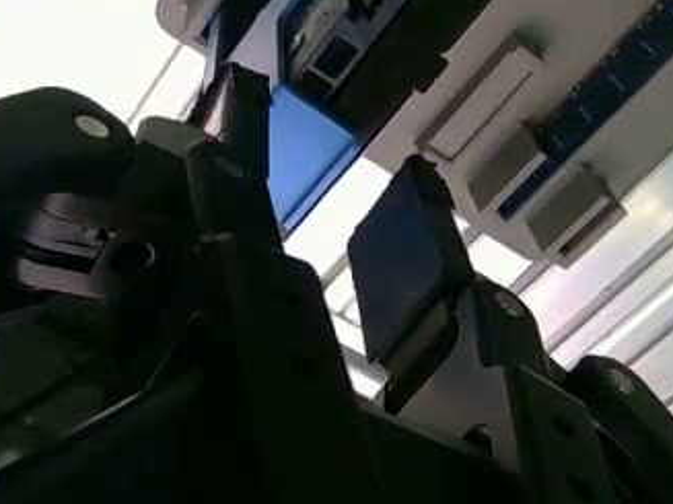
What distance separates the surface at column 270, row 334 from the camera? Roughly is fine.
~0.09 meters

Estimate the distance from the camera to the surface at column 573, row 93. Roughly is fine.
~0.33 meters

Give me the range from the camera to the surface at column 87, row 223. Roughly is fine.
~0.10 meters

Please give distance of the surface at column 282, row 134 from the surface at column 204, row 219. Roughly is fine.
~0.06 meters

Any idea how far the surface at column 573, row 93 is from the surface at column 87, row 223? Roughly is fine.
~0.27 meters

From this vantage point, how far off is the surface at column 204, row 219? Roughly is fine.
~0.10 meters

The surface at column 182, row 389 — depth? Roughly is fine.
~0.08 meters

